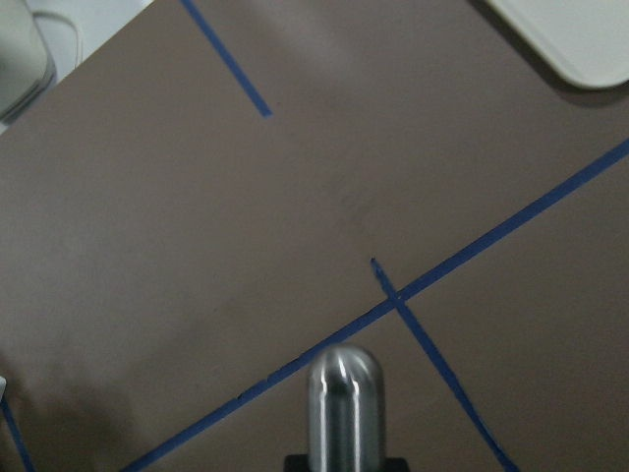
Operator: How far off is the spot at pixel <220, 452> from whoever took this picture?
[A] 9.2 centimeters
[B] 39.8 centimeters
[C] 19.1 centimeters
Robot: [B]
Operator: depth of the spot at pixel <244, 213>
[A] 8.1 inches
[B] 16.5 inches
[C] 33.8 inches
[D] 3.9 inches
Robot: [B]
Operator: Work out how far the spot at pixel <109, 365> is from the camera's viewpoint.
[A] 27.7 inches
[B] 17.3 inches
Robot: [B]
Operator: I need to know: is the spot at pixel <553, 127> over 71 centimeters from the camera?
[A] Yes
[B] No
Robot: [B]
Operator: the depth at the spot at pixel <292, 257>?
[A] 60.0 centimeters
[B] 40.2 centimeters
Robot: [B]
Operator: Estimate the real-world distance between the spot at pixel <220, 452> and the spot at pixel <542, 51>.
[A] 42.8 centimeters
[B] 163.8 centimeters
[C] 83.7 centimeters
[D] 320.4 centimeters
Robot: [A]
